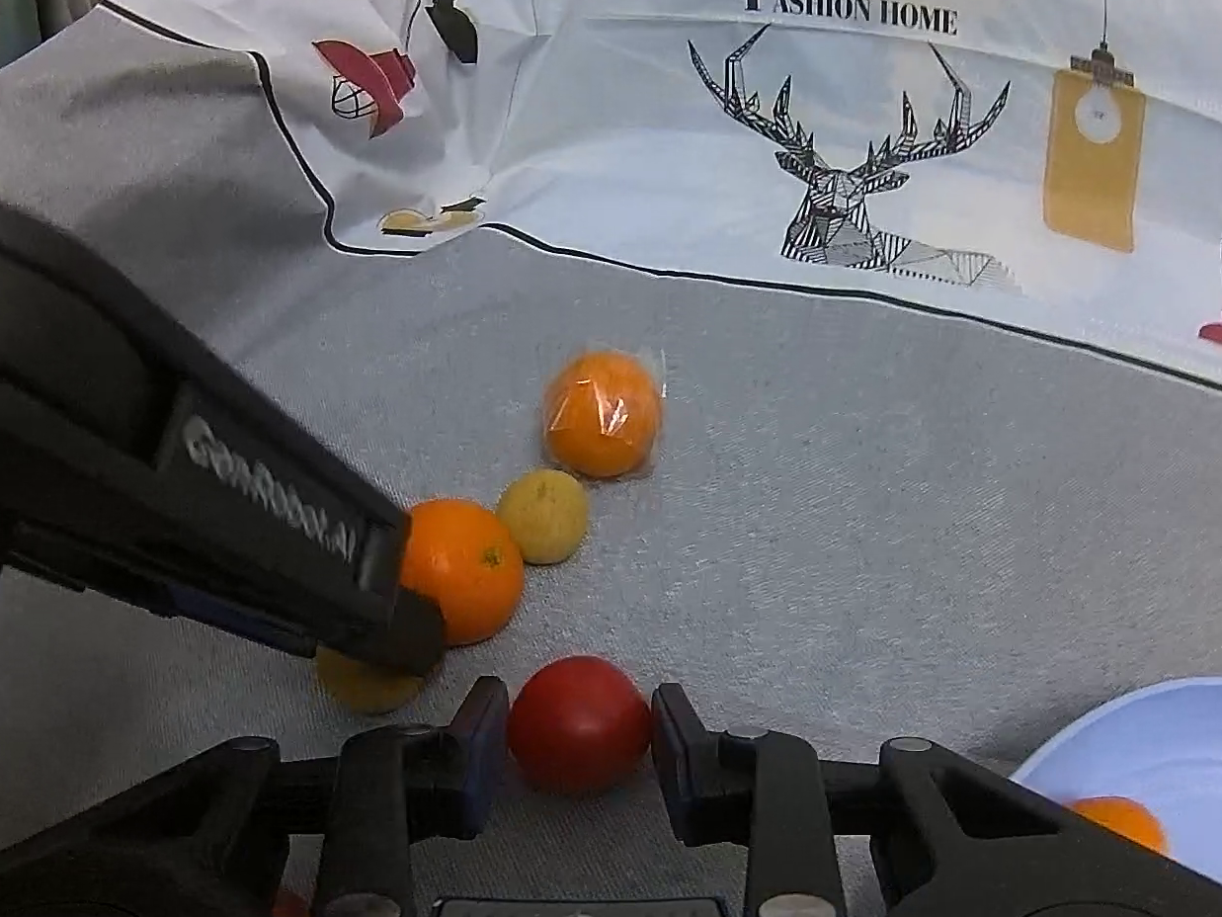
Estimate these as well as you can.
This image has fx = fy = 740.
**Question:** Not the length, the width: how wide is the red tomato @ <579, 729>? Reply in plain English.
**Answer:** Edge to edge, the red tomato @ <579, 729> spans 2.7 centimeters.

